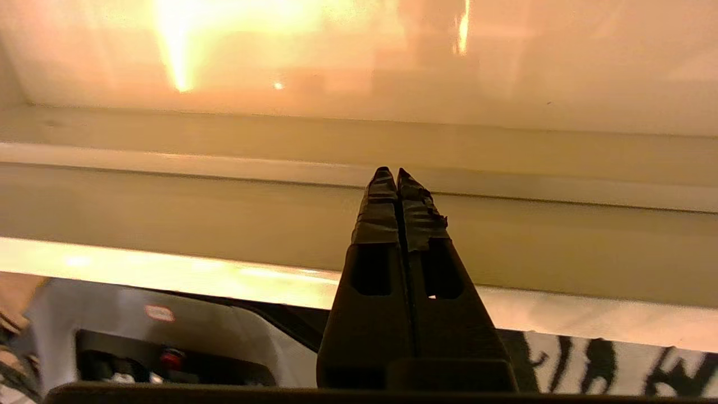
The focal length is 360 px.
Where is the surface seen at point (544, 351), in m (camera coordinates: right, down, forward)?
(0.335, 0.270, 0.657)

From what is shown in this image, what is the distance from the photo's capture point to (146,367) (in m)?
0.494

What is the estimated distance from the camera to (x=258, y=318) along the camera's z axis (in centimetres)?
39.8

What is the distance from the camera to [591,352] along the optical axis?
639 millimetres

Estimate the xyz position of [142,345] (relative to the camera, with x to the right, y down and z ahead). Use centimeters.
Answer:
(-28.5, 18.4, 46.7)

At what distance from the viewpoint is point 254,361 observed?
0.443 meters

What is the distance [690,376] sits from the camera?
626mm

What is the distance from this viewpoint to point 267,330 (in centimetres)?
40.7

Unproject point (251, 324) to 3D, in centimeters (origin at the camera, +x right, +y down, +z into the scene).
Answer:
(-12.4, 13.6, 40.6)

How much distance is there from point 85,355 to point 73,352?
15 millimetres

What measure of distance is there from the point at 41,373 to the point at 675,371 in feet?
3.381

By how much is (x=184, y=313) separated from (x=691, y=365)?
2.654ft

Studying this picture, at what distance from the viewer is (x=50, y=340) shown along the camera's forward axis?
19.54 inches

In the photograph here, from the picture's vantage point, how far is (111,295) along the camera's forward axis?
42.3 cm

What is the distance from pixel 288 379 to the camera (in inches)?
17.67
